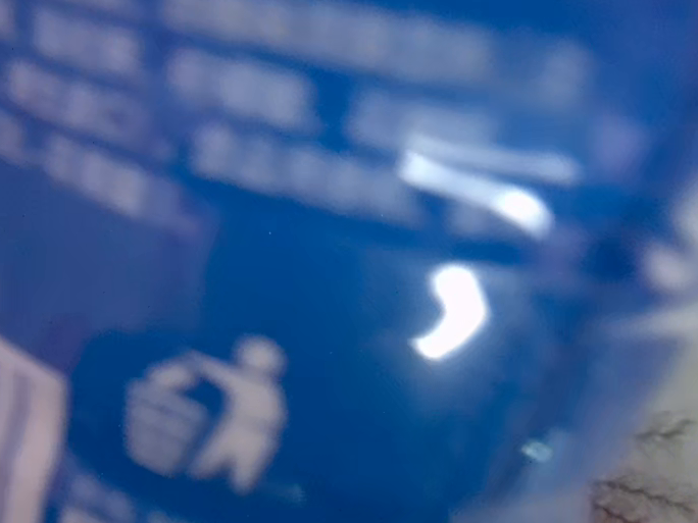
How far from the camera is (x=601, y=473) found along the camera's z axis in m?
0.143

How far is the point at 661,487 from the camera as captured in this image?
148 millimetres

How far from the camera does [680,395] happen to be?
0.139 metres

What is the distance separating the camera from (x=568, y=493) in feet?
0.473
